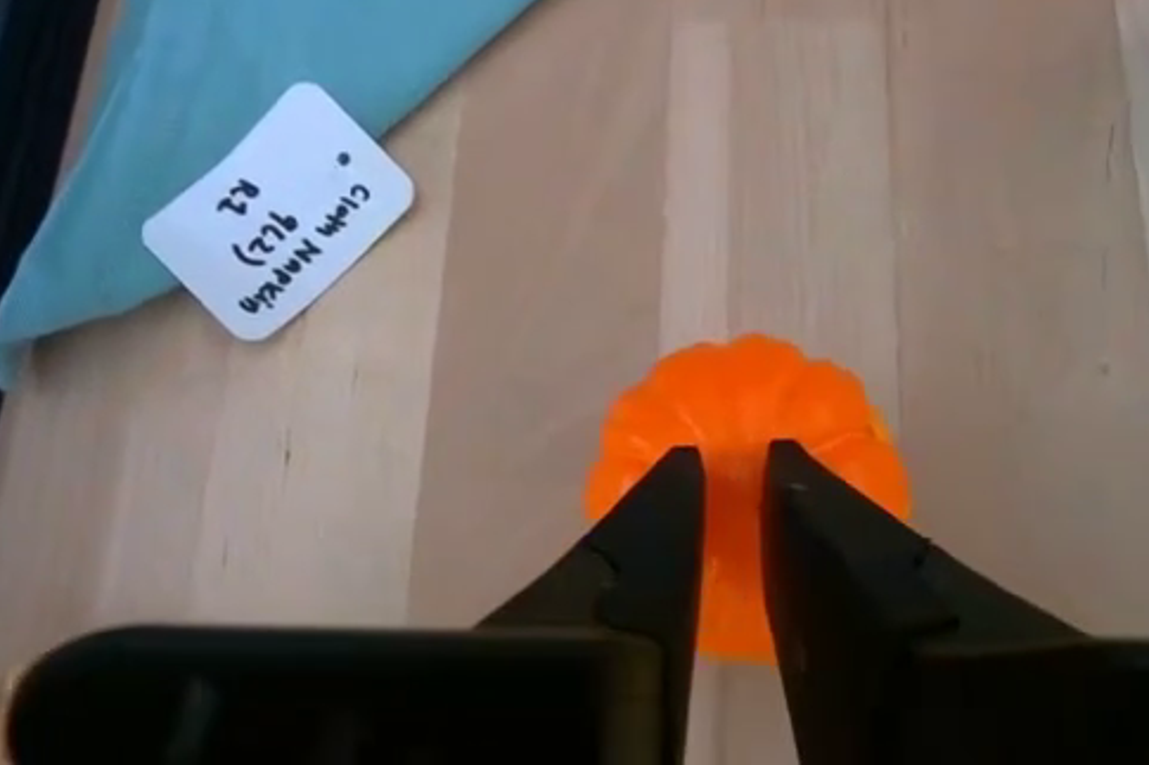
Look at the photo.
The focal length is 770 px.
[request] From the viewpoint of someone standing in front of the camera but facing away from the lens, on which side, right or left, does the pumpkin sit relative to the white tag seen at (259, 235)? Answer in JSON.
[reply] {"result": "right"}
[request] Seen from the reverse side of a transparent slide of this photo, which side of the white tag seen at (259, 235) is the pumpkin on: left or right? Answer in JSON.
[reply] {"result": "left"}
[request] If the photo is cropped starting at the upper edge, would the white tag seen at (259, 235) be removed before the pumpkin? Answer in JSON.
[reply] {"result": "yes"}
